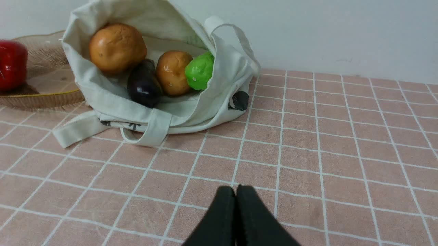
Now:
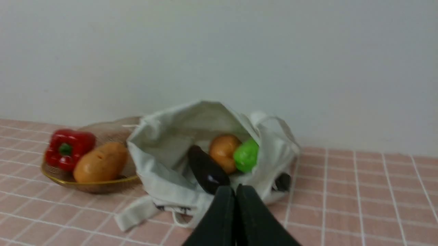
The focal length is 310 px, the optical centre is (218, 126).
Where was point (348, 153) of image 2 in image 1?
[307, 75]
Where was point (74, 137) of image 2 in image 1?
[1, 46]
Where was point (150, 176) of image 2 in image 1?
[91, 86]
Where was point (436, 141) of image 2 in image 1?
[395, 64]
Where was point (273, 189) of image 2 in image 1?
[230, 106]
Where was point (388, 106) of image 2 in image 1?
[354, 24]
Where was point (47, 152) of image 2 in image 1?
out of view
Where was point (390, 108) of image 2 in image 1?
[355, 26]
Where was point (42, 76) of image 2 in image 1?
out of view
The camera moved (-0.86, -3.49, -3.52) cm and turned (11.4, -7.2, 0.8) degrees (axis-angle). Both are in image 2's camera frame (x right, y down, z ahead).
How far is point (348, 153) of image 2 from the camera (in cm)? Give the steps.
Same point in image 1: (307, 75)
Lens distortion: small
Without the rotation = (307, 75) rotated by (-11.4, 7.2, -0.8) degrees = (349, 135)
Shift in y = 135 − 153 = -18 px
Pixels from centre = 135 − 126 = 9 px
Depth = (focal length × move down − pixels from centre × move ahead) ÷ shift = (310 × (-3.49) − 9 × (-3.52)) ÷ (-18) = (-1081.9 − (-31.68)) ÷ (-18) = -1050.22 ÷ (-18) = 58.3 cm
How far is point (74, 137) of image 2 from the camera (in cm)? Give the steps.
Same point in image 1: (1, 46)
Lens distortion: small
Without the rotation = (1, 46) rotated by (-11.4, 7.2, -0.8) degrees = (59, 115)
Shift in y = 115 − 137 = -22 px
Pixels from centre = 115 − 126 = -11 px
Depth = (focal length × move down − pixels from centre × move ahead) ÷ shift = (310 × (-3.49) − (-11) × (-3.52)) ÷ (-22) = (-1081.9 − 38.72) ÷ (-22) = -1120.62 ÷ (-22) = 50.9 cm
